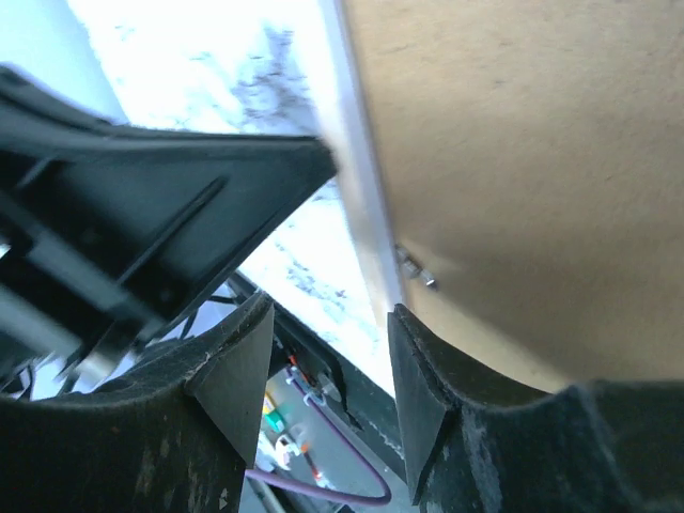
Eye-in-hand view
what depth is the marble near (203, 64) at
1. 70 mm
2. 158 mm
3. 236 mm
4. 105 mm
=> 3
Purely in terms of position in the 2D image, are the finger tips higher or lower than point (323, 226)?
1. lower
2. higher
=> 1
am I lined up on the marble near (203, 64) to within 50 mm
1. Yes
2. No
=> 2
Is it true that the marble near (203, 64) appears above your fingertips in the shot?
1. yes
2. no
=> 1
